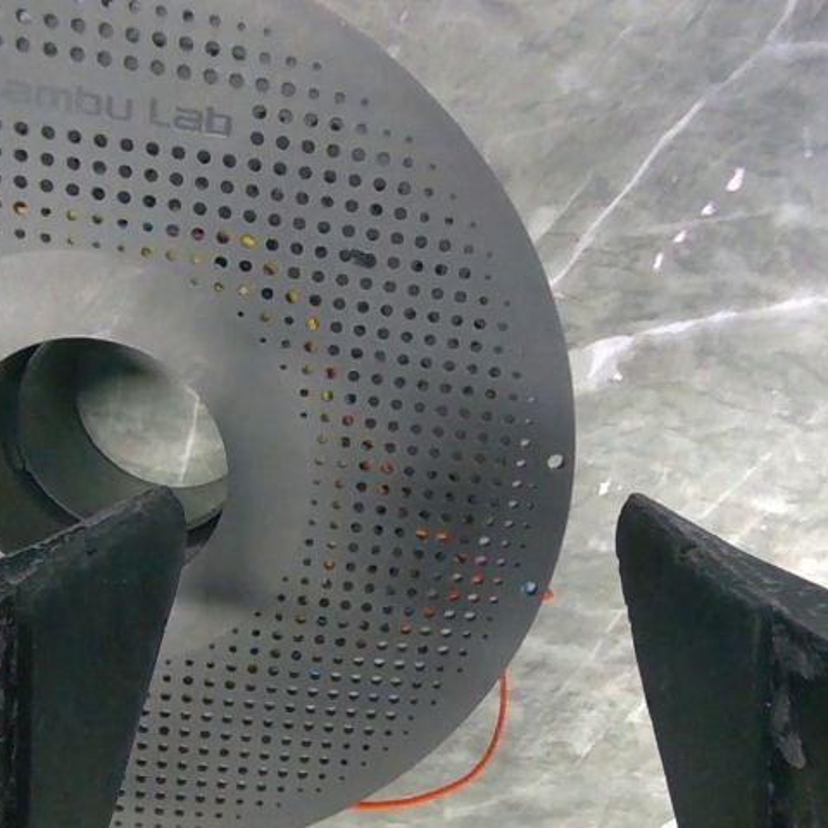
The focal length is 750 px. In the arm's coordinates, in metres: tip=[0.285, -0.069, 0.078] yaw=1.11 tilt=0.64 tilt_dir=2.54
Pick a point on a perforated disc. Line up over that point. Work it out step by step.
Perforated disc: pixel (168, 180)
Going straight down, the gripper lands at: (395, 494)
Gap right in the image ≈ -0.042 m
Gap up in the image ≈ 0.062 m
Image right, in the arm's axes = (cos(yaw), sin(yaw)) = (cos(1.11), sin(1.11)) = (0.445, 0.896)
Image up, in the arm's axes = (-sin(yaw), cos(yaw)) = (-0.896, 0.445)
Move = gap right · image right + gap up · image up = -0.042 · (0.445, 0.896) + 0.062 · (-0.896, 0.445) = (-0.074, -0.010) m
Goal = tip + move = (0.285, -0.069) + (-0.074, -0.010) = (0.211, -0.079) m
Distance to move = √((-0.074)² + (-0.010)²) = 0.075 m
Lined up already (within 0.02 m)? 0.075 ≥ 0.02, so no
